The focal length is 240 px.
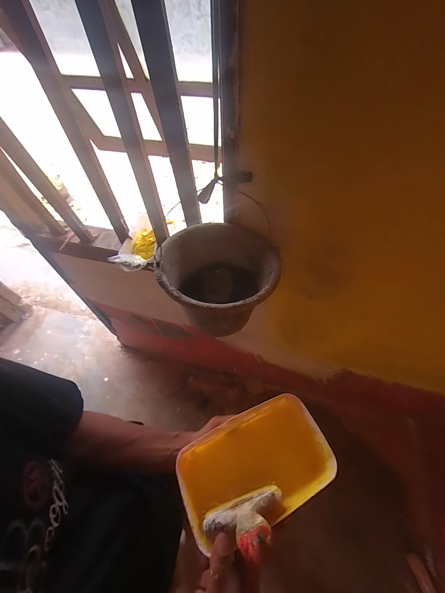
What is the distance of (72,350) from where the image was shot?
154.6 cm

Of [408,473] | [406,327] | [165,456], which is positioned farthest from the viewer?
[408,473]

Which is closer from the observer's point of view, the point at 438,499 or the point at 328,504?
the point at 438,499

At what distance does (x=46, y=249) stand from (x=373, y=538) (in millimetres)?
1856

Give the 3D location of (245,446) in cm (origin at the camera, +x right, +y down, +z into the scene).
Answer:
(3.4, 22.9, 36.7)

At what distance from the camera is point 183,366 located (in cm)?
149.1

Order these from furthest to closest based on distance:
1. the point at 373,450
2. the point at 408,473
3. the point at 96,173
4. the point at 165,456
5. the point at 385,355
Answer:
the point at 373,450
the point at 408,473
the point at 385,355
the point at 96,173
the point at 165,456

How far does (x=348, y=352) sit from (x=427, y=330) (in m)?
0.261

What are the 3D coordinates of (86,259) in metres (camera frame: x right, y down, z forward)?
(-0.482, -0.131, 0.854)

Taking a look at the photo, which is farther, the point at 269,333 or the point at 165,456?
the point at 269,333

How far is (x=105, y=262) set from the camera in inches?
33.08

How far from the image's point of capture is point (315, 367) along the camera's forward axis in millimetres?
1098

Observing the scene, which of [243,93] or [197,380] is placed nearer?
[243,93]

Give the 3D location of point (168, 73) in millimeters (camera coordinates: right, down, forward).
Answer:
(-116, -478, 515)

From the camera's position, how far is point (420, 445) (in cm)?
118.8

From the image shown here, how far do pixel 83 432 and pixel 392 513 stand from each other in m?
1.493

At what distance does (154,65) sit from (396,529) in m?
1.859

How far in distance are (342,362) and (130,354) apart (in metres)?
1.243

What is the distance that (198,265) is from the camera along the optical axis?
1.851 ft

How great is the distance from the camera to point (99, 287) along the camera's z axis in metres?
1.021

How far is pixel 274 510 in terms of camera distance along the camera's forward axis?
269mm

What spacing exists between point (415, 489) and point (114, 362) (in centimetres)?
170.6

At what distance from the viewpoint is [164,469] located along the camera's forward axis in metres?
0.371
